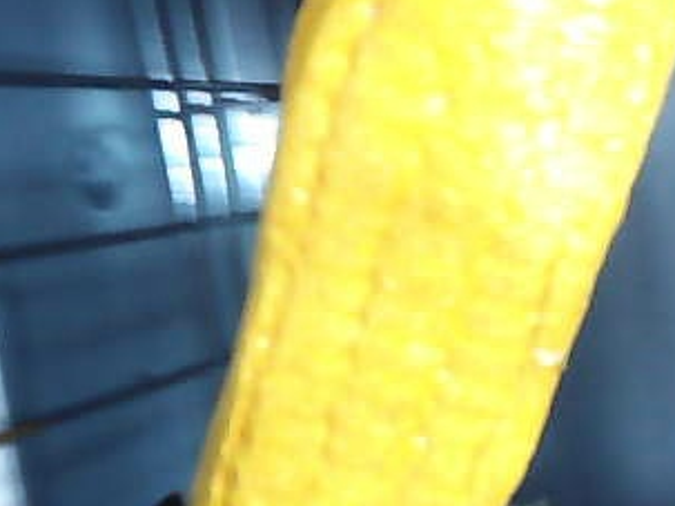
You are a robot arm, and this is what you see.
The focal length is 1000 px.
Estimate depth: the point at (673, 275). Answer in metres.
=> I'd say 0.308 m.
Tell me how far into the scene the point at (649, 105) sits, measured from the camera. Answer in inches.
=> Somewhere near 3.9 in.
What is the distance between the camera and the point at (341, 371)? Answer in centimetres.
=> Somewhere near 10.2 cm.
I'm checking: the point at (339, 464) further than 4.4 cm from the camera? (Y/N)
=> Y.
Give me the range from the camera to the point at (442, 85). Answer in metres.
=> 0.096 m or so.
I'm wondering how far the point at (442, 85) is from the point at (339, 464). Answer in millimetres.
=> I'd say 40 mm.
